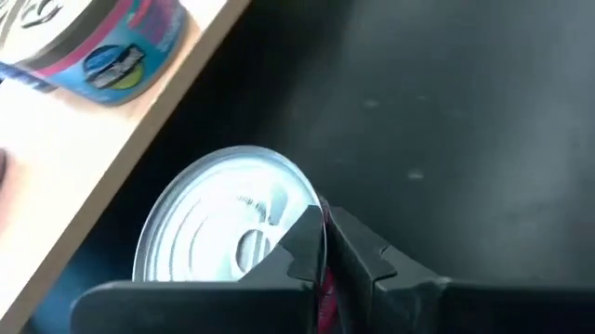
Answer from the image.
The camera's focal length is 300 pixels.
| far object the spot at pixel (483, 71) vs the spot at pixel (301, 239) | The spot at pixel (483, 71). |
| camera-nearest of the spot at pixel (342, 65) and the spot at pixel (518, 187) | The spot at pixel (518, 187). |
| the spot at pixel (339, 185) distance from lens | 0.128 meters. |
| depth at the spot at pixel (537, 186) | 0.100 meters. |
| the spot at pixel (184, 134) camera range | 0.177 meters. |
